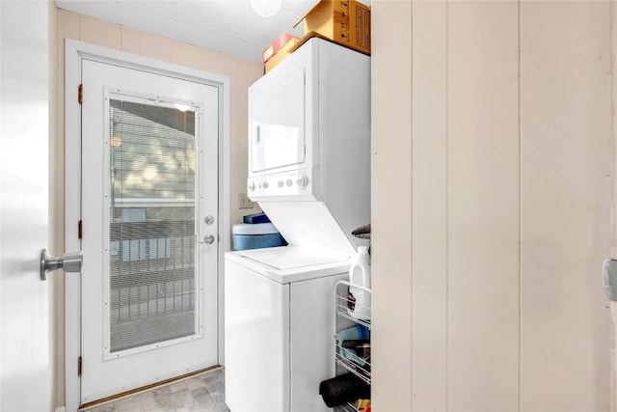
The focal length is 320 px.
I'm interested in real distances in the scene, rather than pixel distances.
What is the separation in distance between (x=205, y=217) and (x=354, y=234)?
4.34ft

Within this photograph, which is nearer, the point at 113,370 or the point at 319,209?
the point at 319,209

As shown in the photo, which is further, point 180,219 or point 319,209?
point 180,219

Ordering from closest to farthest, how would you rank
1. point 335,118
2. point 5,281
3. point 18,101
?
point 5,281
point 18,101
point 335,118

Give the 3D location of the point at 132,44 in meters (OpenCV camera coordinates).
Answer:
(-1.13, -1.03, 2.07)

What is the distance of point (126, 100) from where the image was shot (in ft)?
6.88

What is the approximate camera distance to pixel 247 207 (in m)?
2.50

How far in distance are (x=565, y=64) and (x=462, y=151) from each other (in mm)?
244

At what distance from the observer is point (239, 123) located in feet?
8.09

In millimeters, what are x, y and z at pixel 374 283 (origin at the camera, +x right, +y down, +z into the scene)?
(214, 249, 1048)

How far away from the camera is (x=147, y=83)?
7.05 ft

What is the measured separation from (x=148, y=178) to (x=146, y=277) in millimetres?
653

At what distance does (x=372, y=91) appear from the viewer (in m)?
1.04

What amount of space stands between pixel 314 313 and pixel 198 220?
4.23 ft

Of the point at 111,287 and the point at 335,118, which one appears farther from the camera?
the point at 111,287

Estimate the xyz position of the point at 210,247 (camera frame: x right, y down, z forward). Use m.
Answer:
(-0.71, 0.30, 2.37)

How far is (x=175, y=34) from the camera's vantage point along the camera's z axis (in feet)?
6.99

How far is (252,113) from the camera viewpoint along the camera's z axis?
1.86 metres

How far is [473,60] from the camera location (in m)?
0.74

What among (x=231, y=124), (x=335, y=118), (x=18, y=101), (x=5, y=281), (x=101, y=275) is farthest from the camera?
(x=231, y=124)

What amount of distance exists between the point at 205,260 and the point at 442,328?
73.6 inches

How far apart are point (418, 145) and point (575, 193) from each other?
0.37 m

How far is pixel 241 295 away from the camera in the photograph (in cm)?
164
